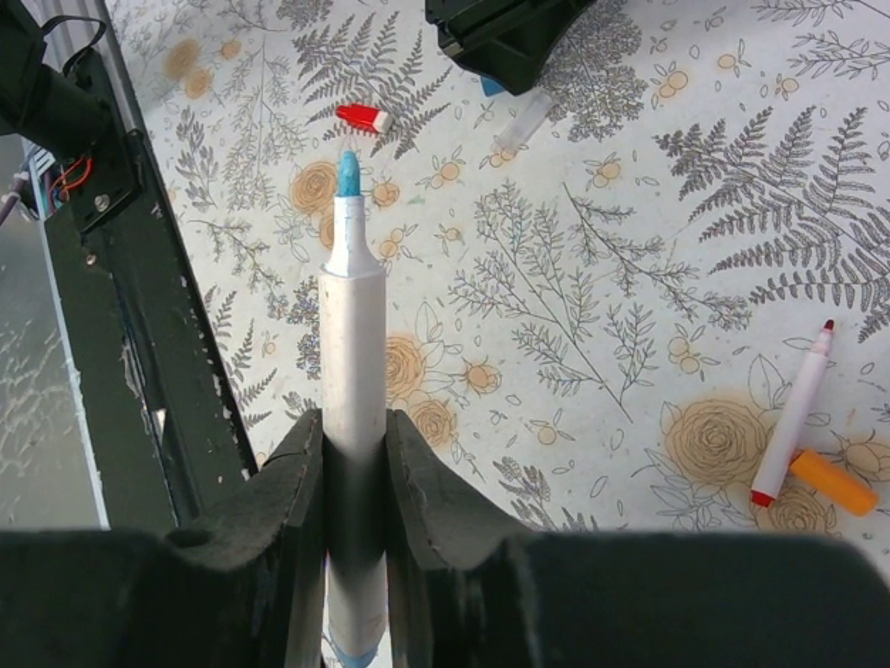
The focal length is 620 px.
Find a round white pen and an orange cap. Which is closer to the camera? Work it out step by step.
Round white pen: pixel (353, 273), depth ≈ 10.8 cm
Orange cap: pixel (826, 476), depth ≈ 25.3 cm
Compare the depths: 10.8 < 25.3
Closer to the camera: round white pen
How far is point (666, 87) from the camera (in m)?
0.33
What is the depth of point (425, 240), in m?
0.38
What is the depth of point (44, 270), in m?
0.54
